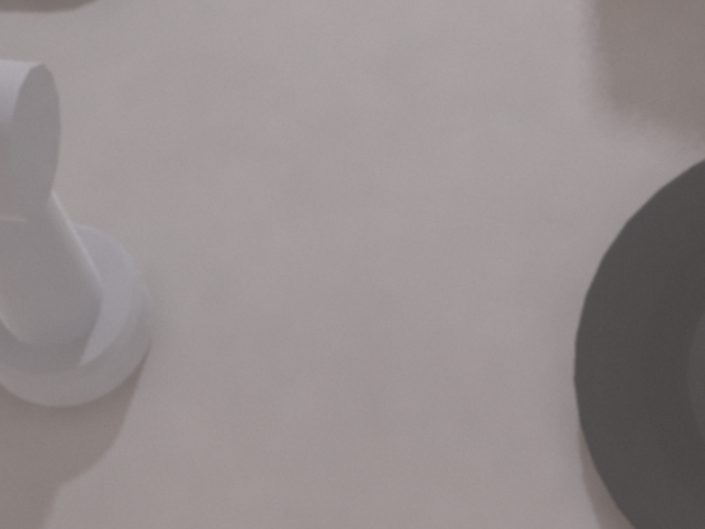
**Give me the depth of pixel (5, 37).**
117.1 cm or so.

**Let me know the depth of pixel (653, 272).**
Its depth is about 105.6 cm.

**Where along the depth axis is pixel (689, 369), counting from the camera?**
Estimated at 104.2 cm.

